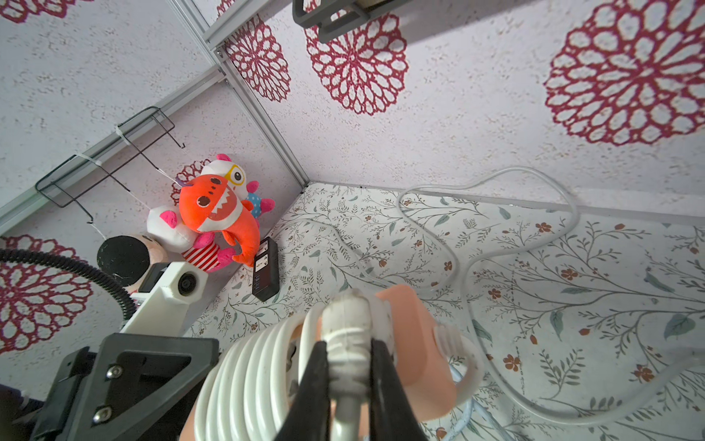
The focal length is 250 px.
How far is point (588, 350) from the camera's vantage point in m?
0.27

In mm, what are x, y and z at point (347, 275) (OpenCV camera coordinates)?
(-4, 109, 485)

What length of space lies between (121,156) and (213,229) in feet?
0.75

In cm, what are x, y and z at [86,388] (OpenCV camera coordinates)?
(-15.2, 9.3, 14.2)

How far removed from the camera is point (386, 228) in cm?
51.8

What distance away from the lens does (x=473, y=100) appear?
38.5 centimetres

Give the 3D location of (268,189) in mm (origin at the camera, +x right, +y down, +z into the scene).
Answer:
(-257, -79, 778)

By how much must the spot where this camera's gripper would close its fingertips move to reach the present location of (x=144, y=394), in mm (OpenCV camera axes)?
(-133, 57, 64)

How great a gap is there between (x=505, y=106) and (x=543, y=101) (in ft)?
0.15

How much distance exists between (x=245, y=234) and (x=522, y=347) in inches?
21.59

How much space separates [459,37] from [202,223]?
555 millimetres

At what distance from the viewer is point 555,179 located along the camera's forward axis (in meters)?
0.40

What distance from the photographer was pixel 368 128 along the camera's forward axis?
0.54 meters

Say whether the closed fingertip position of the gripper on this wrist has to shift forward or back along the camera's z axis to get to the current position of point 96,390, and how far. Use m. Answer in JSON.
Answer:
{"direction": "forward", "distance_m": 0.047}

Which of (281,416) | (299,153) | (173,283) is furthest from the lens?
(299,153)

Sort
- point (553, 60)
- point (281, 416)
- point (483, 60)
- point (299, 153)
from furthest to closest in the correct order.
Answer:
point (299, 153) → point (483, 60) → point (553, 60) → point (281, 416)

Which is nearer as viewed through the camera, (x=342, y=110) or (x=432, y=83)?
(x=432, y=83)

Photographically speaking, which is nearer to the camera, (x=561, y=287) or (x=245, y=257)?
(x=561, y=287)

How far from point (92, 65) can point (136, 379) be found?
0.62m

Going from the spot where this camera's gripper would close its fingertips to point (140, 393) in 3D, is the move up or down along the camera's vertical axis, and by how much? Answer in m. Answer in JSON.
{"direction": "down", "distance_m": 0.055}

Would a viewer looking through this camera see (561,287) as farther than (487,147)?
No

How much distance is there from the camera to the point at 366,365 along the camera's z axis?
8.0 cm

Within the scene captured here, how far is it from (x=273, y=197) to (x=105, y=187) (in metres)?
0.39

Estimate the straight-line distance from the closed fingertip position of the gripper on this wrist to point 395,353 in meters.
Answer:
0.02

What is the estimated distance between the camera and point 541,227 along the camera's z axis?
14.86 inches

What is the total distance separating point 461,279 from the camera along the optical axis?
36.6cm

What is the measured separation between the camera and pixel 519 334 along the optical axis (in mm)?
302
